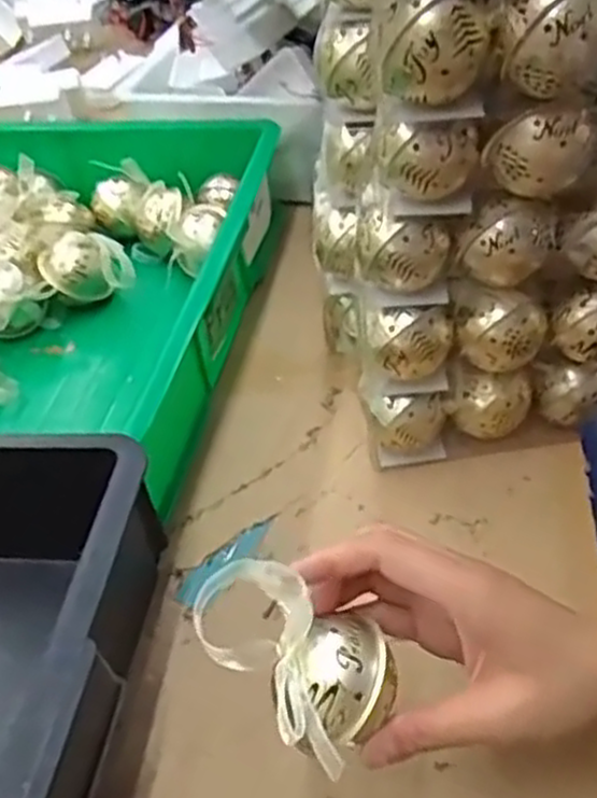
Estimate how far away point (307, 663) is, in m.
0.324
